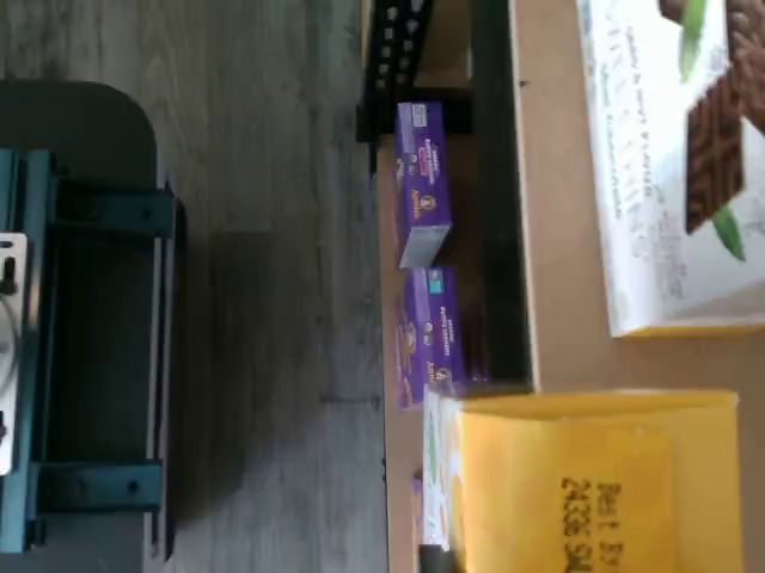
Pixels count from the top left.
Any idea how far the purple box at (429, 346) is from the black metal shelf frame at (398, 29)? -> 0.348 meters.
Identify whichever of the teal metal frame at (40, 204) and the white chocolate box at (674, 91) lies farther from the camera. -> The teal metal frame.
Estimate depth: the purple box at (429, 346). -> 0.736 meters.
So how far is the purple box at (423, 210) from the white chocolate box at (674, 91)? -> 0.552 meters.
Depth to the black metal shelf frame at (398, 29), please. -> 0.788 meters.
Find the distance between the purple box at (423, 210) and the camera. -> 0.767 meters.
